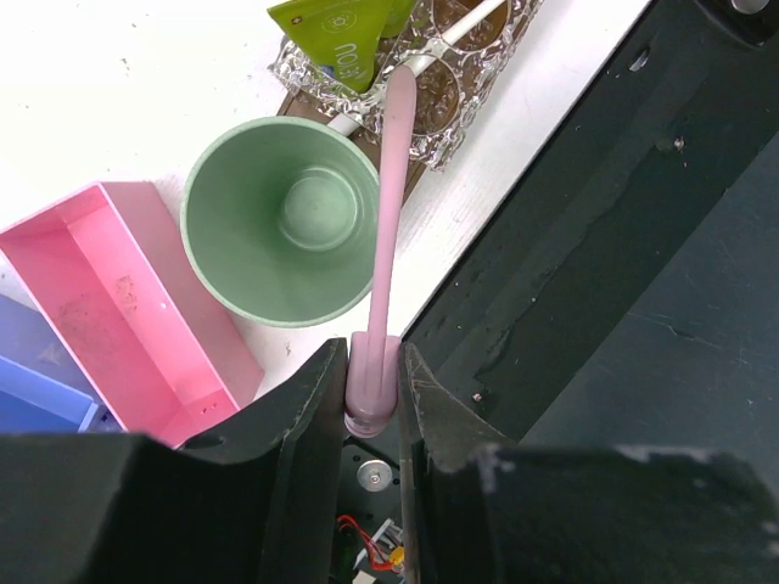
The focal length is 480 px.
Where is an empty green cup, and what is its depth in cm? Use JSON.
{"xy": [282, 219], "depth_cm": 32.1}
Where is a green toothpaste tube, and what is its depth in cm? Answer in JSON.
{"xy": [338, 29], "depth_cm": 18.3}
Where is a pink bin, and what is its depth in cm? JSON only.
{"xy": [116, 298], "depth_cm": 35.2}
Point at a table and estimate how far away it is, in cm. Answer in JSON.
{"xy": [499, 146], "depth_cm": 34.6}
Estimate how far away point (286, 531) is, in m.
0.06
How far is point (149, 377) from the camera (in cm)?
34.9
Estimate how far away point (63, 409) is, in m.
0.37
